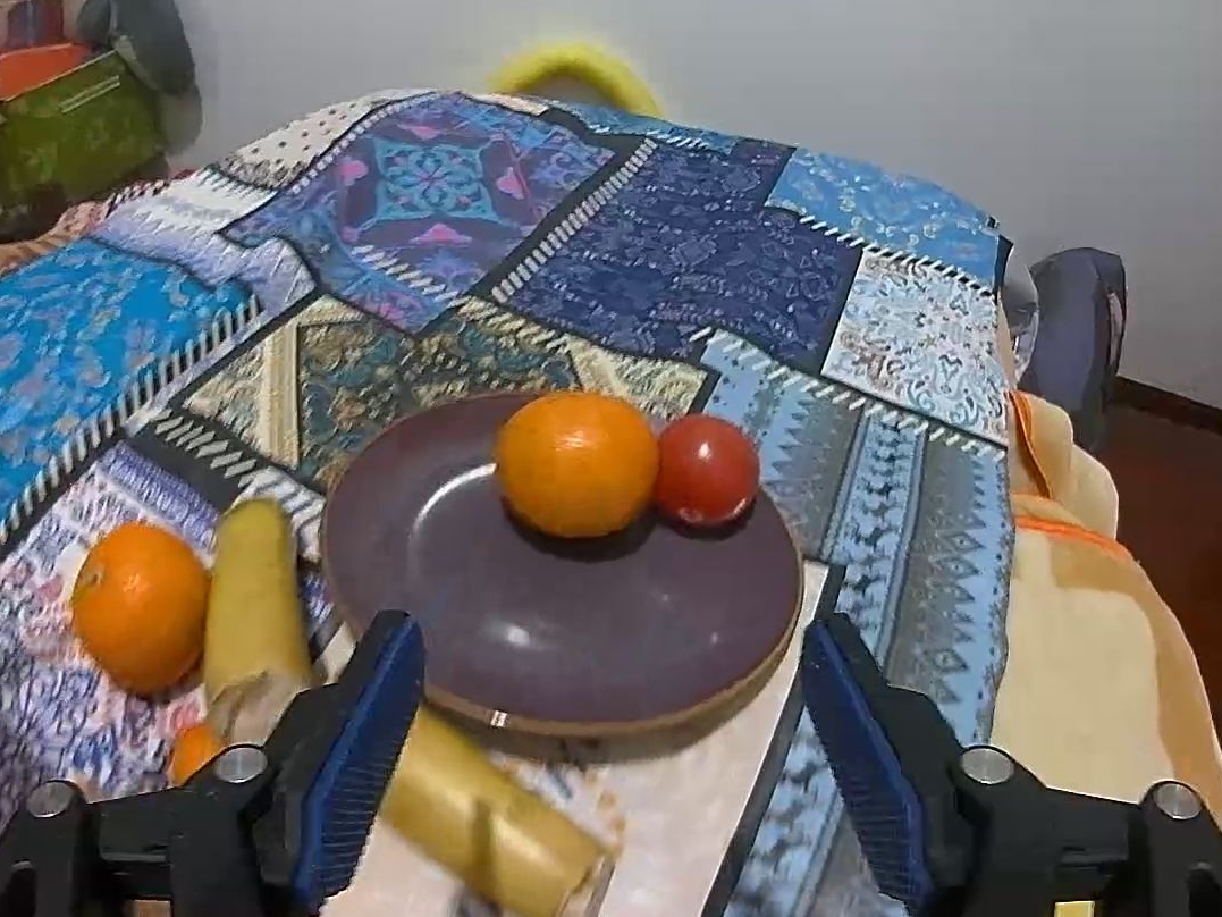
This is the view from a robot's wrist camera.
the small orange at (574,457) aperture needed (centimetres): 6.3
depth of the small orange at (574,457) (centimetres): 26.4
the red tomato camera distance (centimetres): 28.7
viewer distance to the dark round plate (centimetres): 25.8
